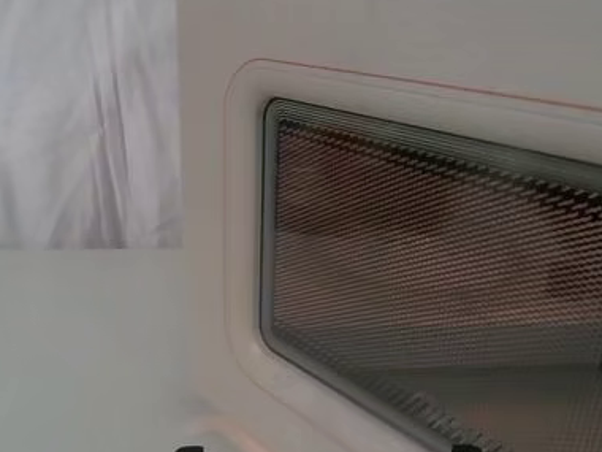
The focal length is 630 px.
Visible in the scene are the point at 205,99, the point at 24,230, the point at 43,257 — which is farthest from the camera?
the point at 24,230

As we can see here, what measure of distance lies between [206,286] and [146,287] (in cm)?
23.2

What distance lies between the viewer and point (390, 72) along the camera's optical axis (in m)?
0.219

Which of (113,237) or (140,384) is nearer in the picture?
(140,384)

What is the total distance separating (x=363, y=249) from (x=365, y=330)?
0.036 meters

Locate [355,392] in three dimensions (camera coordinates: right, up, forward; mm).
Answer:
(24, -73, 274)

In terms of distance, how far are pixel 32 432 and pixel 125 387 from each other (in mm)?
65

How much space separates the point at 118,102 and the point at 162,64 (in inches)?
2.37

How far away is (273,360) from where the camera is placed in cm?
31.0

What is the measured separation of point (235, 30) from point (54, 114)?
17.16 inches

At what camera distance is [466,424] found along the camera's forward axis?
232 millimetres

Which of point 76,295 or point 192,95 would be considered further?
point 76,295

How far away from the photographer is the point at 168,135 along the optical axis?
662 millimetres

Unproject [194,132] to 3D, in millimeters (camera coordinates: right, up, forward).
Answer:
(-52, 45, 308)

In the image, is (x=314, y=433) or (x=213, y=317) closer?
(x=314, y=433)

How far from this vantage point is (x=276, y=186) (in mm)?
282

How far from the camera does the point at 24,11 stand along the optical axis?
2.007 ft

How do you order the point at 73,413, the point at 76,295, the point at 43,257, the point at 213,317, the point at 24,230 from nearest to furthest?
the point at 213,317 < the point at 73,413 < the point at 76,295 < the point at 43,257 < the point at 24,230

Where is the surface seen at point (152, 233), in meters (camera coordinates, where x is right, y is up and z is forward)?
(-0.164, -0.009, 0.692)

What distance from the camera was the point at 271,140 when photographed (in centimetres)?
27.5

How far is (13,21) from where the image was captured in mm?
613

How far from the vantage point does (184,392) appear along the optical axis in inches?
16.00

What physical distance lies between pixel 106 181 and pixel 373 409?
0.485 meters
